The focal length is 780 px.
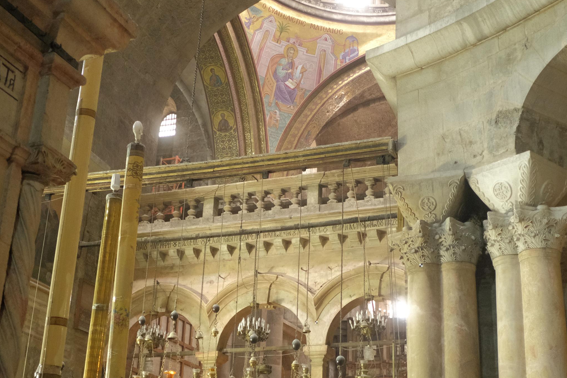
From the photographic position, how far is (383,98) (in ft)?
64.4

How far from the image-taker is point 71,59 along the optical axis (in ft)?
9.83

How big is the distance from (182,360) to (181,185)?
3108 mm

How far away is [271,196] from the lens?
12002 millimetres

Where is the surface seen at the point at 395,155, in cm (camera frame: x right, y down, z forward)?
(112, -33, 769)

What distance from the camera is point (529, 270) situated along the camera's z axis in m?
6.03

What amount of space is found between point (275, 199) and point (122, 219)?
8236 mm

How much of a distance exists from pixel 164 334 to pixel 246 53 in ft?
21.2

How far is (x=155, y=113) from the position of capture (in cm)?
1273

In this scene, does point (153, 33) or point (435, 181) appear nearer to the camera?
point (435, 181)

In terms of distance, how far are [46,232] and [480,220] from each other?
556cm

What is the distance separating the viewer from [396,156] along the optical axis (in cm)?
781

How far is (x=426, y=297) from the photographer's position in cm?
657

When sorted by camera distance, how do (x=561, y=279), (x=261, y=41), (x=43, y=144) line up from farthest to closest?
(x=261, y=41) → (x=561, y=279) → (x=43, y=144)

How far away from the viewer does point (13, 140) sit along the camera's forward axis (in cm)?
272

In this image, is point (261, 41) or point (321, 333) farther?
point (261, 41)

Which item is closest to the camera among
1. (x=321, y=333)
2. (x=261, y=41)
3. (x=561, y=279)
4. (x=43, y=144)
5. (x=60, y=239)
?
(x=43, y=144)

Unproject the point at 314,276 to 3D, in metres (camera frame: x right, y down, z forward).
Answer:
(0.47, 1.32, 11.72)

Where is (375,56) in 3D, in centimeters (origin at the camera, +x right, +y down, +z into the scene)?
(88, -127, 739)

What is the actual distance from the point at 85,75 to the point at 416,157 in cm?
388

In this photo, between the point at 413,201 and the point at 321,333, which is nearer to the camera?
the point at 413,201

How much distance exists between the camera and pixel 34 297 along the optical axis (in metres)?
10.4

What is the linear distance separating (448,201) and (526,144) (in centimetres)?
82
